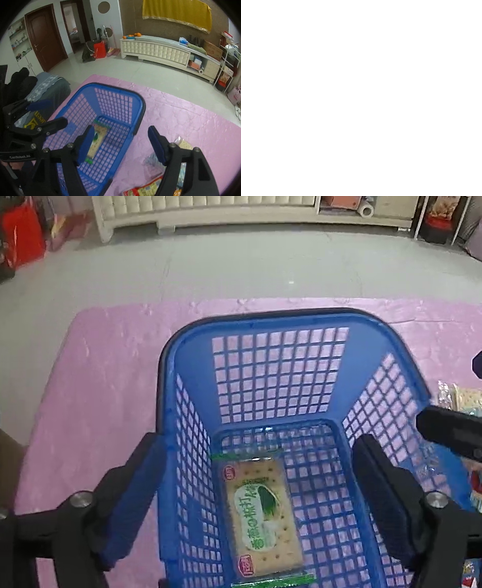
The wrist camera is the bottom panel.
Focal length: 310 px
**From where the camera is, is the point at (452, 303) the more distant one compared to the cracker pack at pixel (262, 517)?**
yes

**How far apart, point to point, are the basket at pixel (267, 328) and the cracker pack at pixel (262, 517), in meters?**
0.16 m

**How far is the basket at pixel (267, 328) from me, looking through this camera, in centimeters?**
22 cm

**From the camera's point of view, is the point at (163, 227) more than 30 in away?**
yes

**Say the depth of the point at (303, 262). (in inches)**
46 in

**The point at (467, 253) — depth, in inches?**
51 in

